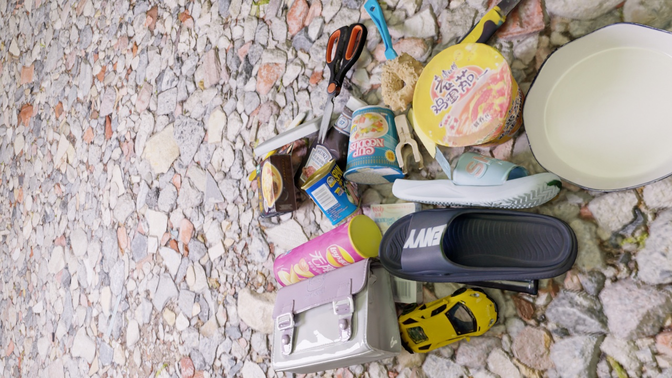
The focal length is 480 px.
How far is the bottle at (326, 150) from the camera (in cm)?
86.1
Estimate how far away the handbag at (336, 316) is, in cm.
74.5
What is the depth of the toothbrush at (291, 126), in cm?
96.8
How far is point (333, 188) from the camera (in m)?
0.765
